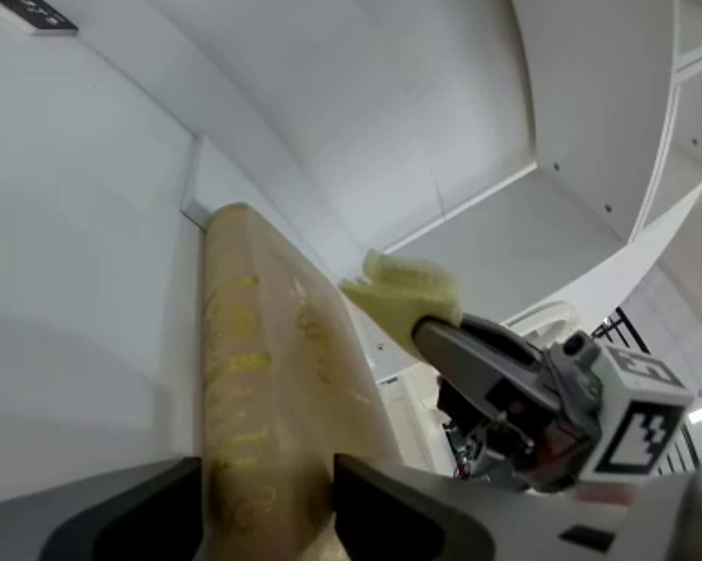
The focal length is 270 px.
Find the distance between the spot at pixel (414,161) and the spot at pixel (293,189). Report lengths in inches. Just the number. 8.8
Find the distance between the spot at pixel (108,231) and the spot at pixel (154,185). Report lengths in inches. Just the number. 3.0
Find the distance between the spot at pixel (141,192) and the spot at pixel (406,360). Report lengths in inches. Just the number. 17.7
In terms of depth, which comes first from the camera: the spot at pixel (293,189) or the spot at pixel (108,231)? spot at pixel (108,231)
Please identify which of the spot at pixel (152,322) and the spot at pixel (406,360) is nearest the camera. spot at pixel (152,322)
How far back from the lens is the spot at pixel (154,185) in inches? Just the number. 6.5
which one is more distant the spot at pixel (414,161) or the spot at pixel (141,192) spot at pixel (414,161)
